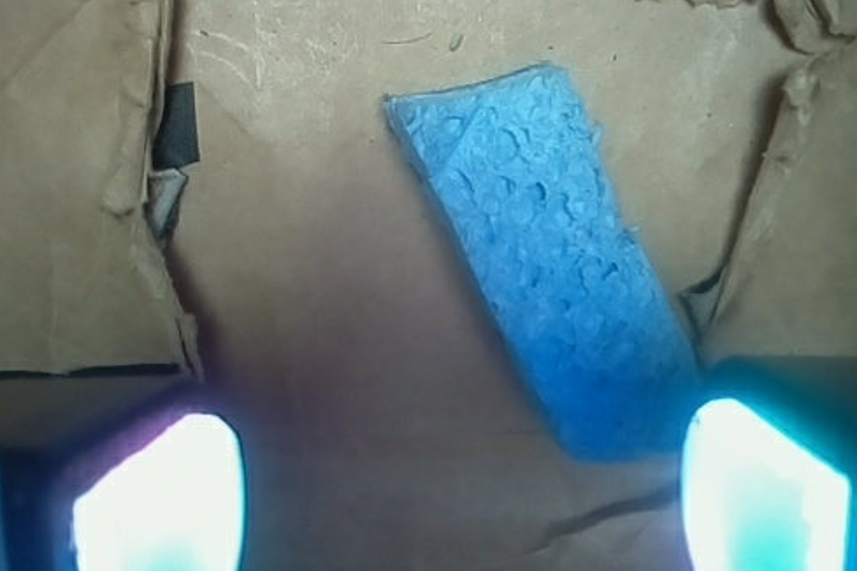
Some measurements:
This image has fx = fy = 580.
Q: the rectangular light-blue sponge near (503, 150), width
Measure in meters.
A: 0.023 meters
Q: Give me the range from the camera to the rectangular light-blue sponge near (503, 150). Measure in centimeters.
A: 8.5 centimeters
